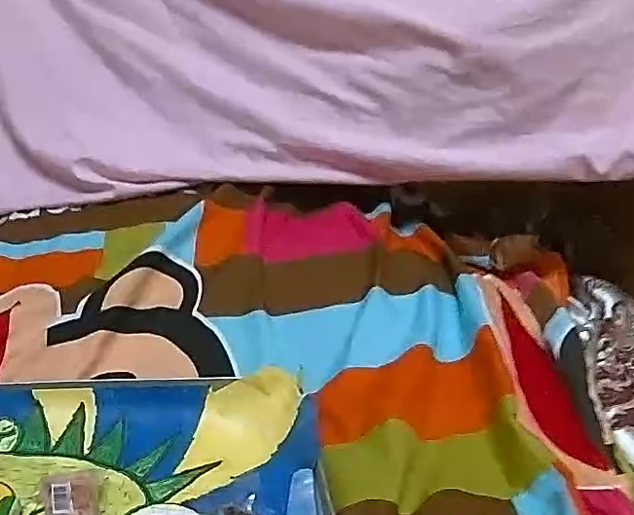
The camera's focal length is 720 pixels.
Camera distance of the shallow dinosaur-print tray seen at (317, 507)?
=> The shallow dinosaur-print tray seen at (317, 507) sits about 47.9 centimetres away.
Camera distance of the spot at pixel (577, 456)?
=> The spot at pixel (577, 456) sits about 49.2 centimetres away.
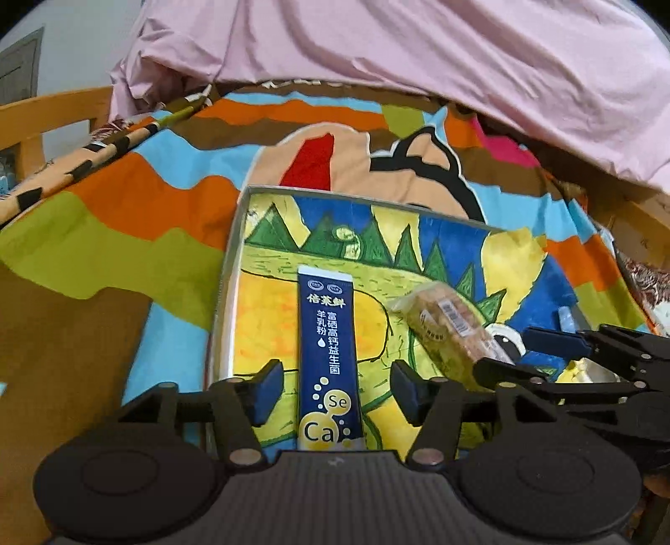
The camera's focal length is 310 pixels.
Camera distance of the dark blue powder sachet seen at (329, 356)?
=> The dark blue powder sachet seen at (329, 356) sits about 19.4 centimetres away.
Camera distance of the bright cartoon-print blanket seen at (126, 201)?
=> The bright cartoon-print blanket seen at (126, 201) sits about 20.6 centimetres away.
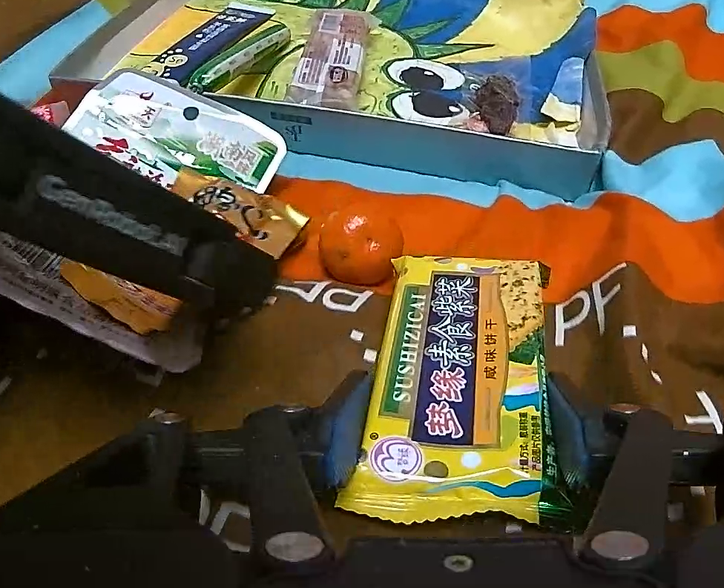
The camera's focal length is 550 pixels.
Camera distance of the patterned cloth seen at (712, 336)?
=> The patterned cloth seen at (712, 336) sits about 15.7 centimetres away.
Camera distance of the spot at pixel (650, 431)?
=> The spot at pixel (650, 431) sits about 8.3 centimetres away.
